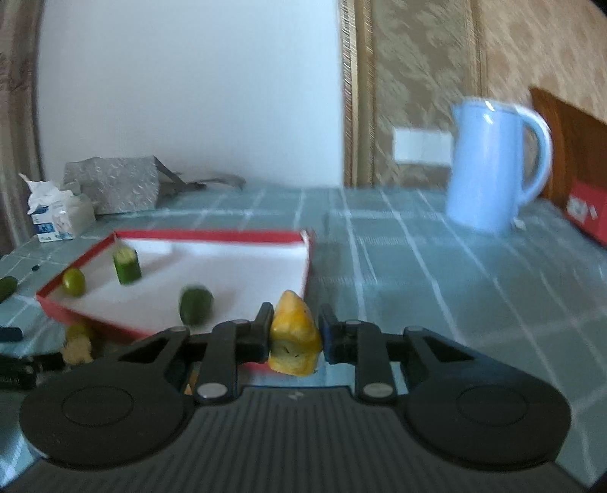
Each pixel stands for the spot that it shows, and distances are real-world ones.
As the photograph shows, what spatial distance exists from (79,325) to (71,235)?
0.368 meters

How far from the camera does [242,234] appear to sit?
0.374 metres

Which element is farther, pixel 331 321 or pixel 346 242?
pixel 346 242

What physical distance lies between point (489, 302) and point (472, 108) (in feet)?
1.108

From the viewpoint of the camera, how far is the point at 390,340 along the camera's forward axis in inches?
3.33

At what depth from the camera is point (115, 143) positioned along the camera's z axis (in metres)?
0.810

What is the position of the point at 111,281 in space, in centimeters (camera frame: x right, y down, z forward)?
(-24.5, 5.4, 31.8)

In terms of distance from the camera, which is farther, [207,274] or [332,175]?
[332,175]

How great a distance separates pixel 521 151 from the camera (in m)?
0.364

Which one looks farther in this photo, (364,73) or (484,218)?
(364,73)

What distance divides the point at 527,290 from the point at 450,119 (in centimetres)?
55.1

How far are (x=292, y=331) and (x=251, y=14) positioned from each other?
878 mm

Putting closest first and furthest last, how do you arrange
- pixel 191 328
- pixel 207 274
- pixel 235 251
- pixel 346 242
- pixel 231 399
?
pixel 231 399 → pixel 191 328 → pixel 207 274 → pixel 235 251 → pixel 346 242

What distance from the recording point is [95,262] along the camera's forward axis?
34.3cm

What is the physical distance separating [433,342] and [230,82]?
0.844 m

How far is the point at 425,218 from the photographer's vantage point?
18.83 inches

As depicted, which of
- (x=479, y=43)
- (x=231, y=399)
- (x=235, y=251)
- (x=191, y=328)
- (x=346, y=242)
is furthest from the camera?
(x=479, y=43)

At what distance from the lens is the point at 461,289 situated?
28.9cm

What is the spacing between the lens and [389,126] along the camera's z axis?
660 mm

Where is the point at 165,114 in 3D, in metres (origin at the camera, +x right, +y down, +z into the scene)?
(-0.408, -0.399, 0.767)

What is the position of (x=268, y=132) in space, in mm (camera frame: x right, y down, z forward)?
(-77, -315, 778)

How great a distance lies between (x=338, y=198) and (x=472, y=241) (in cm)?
29.1

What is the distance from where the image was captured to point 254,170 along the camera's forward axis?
83.0cm
